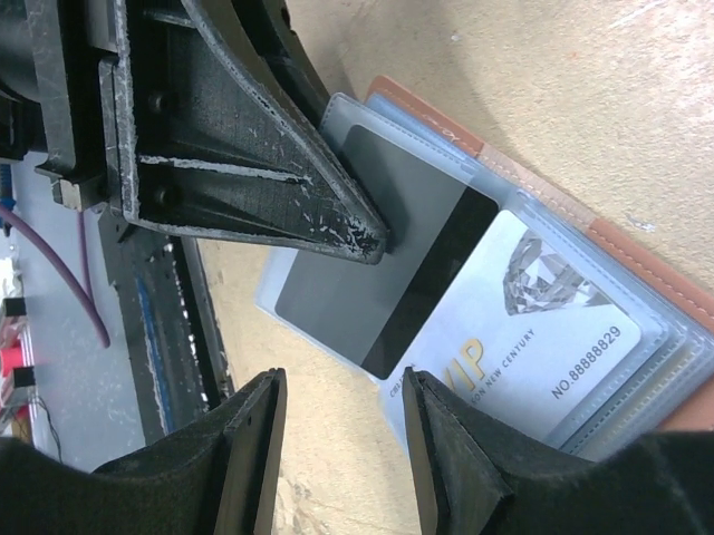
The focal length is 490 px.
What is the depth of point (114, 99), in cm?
13.7
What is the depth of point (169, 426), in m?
0.354
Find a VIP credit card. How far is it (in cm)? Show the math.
Location: (528, 334)
Edges: (436, 306), (563, 417)
Span in the image = √((563 − 436)² + (417 − 306)²) = 169 px
True span ≈ 5.0 cm
Depth = focal length × true span / span in the image = 490 × 5.0 / 169 = 14.5 cm
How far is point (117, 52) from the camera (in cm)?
13.0
